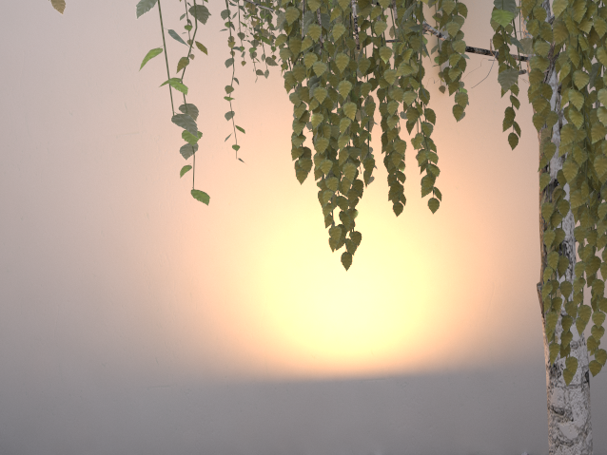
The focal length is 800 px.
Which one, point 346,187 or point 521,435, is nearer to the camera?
point 346,187

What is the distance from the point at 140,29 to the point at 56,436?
1.48 meters

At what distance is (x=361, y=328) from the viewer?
274 cm

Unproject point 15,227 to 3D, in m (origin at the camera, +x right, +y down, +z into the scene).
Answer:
(-0.94, 0.00, 3.31)

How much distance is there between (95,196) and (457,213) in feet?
4.21

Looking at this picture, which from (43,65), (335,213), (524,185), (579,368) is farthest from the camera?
(43,65)

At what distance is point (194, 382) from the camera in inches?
120

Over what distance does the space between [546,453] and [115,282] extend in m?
1.61

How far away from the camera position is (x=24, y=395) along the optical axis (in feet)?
11.1

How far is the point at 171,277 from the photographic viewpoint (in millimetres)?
3047

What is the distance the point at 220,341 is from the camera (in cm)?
299

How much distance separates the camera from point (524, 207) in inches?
95.8

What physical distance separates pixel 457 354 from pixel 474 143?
0.68m

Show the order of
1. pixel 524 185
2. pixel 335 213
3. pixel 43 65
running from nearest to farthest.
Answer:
pixel 524 185
pixel 335 213
pixel 43 65

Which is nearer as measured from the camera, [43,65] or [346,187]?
[346,187]

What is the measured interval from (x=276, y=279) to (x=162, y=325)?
46 cm

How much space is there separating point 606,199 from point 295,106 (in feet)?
1.51

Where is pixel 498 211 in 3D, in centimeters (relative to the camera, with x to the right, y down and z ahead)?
(58, -5, 248)

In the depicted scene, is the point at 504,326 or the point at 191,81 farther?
the point at 191,81

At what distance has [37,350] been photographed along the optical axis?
10.9ft

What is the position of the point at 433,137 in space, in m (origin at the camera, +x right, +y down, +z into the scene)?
(0.38, -0.29, 2.55)

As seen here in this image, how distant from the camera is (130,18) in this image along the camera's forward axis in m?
3.01

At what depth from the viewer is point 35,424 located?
3.38 meters
